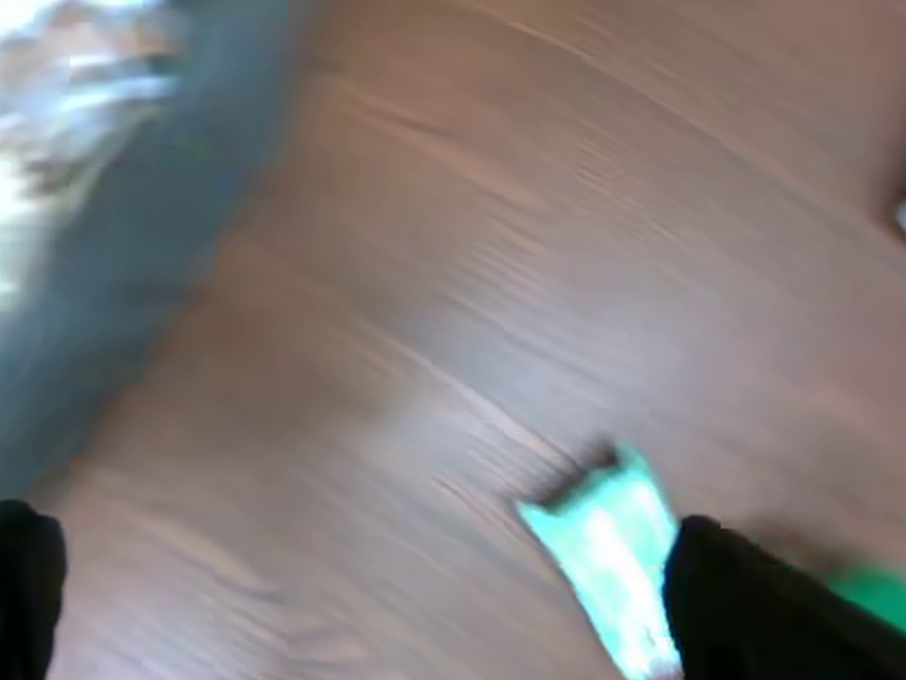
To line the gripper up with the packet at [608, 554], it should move 5.5 in to the right and 9.7 in down.
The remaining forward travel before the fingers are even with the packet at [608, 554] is 9.3 in.
